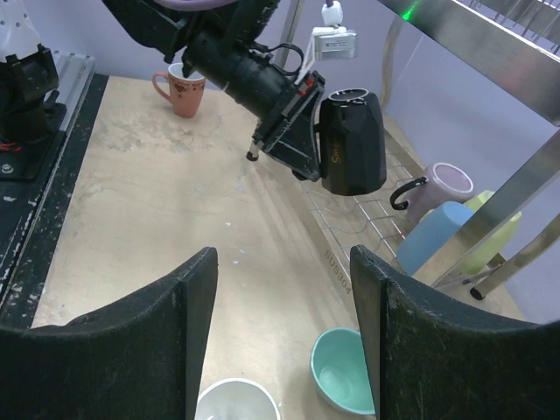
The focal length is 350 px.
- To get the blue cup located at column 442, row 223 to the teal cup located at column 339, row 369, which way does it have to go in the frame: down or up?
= down
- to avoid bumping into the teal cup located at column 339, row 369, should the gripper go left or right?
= left
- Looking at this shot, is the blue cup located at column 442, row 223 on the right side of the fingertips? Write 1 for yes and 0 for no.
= 1
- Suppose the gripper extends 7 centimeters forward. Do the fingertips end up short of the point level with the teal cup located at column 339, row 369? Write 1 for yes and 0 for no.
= 0
